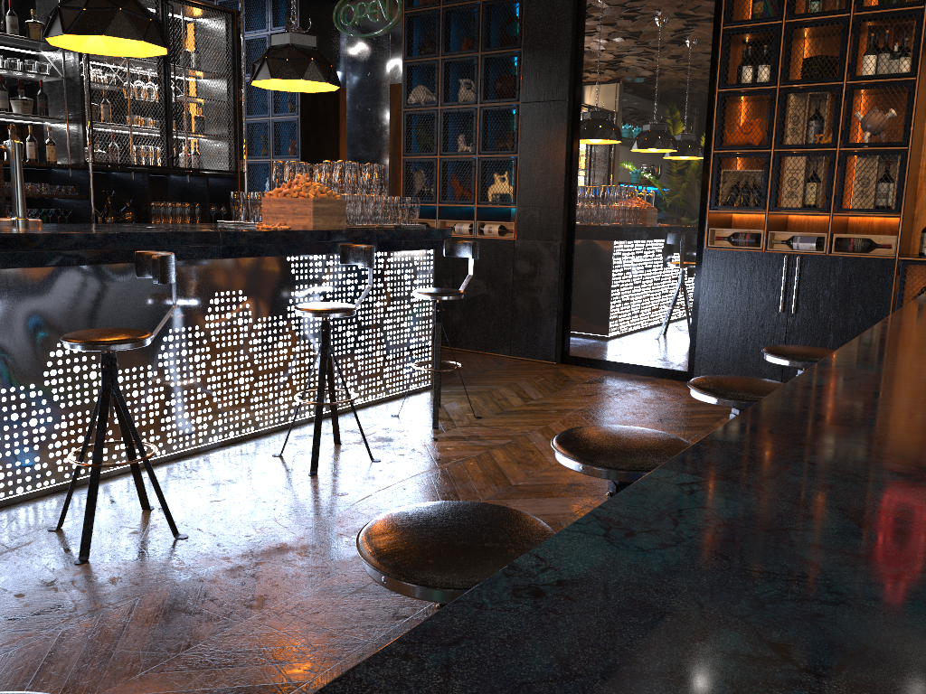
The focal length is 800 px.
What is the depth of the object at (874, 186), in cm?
556.1
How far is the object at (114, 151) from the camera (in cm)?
697.5
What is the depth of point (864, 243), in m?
5.452
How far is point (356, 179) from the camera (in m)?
5.141
